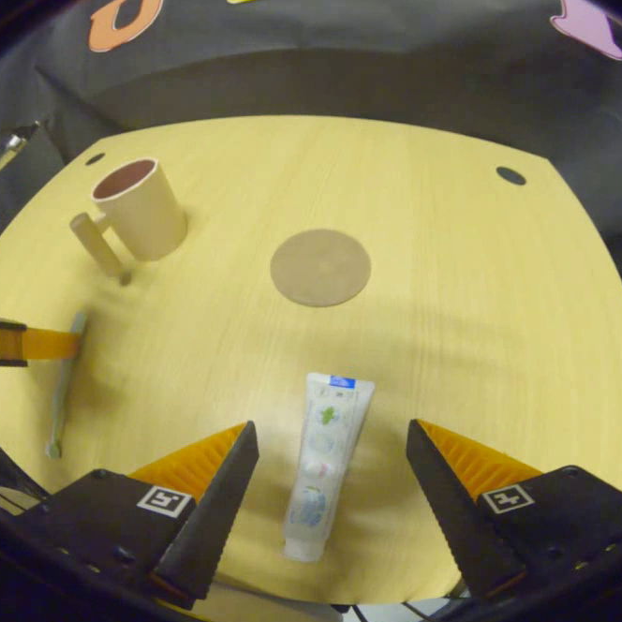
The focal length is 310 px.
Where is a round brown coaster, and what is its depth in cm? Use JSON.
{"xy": [319, 259], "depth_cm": 25.9}
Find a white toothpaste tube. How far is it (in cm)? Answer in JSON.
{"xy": [336, 395], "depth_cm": 18.4}
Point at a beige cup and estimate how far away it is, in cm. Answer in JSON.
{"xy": [132, 194], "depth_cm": 19.2}
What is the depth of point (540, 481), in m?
0.069
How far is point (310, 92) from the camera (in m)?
0.428
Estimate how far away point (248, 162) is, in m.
0.368
